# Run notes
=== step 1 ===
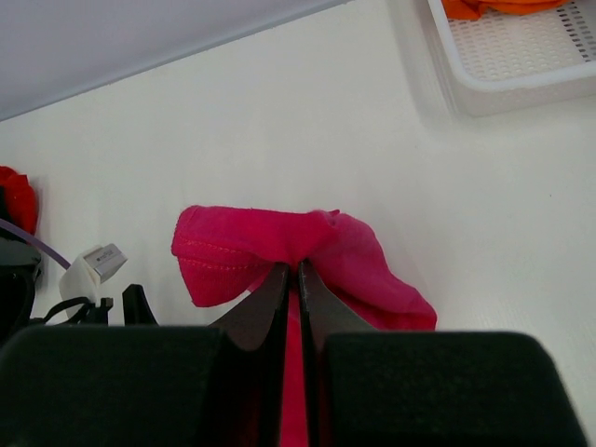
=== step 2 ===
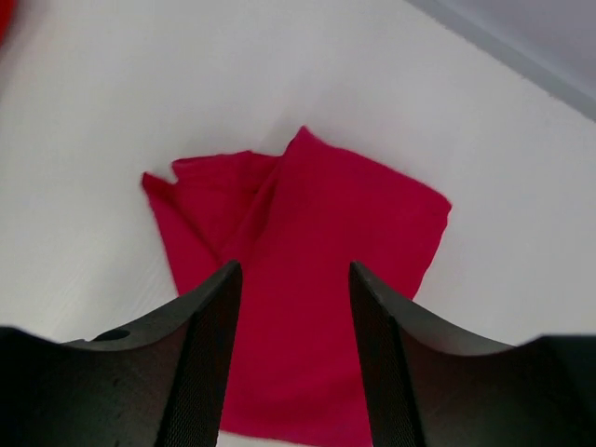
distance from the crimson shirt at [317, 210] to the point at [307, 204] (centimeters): 0.9
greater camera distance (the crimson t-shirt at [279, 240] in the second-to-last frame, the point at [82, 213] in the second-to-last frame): point at [82, 213] in the second-to-last frame
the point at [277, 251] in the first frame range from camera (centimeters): 14.2
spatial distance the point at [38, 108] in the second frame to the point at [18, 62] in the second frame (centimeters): 4.4
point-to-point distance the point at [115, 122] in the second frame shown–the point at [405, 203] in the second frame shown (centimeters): 26.2
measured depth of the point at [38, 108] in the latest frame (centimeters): 31.5
